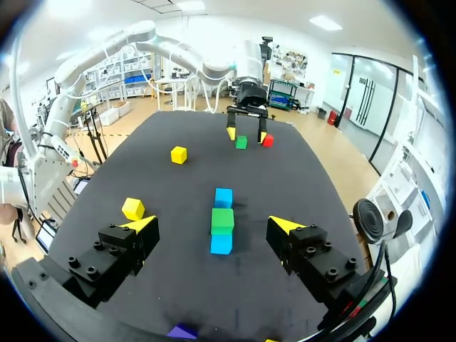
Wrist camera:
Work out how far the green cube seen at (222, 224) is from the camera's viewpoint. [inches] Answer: 7.5 inches
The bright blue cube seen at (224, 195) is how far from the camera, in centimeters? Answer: 26.8 centimeters
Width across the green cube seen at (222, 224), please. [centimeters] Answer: 3.0 centimeters
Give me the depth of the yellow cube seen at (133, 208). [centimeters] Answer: 22.4 centimeters
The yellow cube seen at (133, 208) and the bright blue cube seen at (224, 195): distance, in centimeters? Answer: 16.4 centimeters
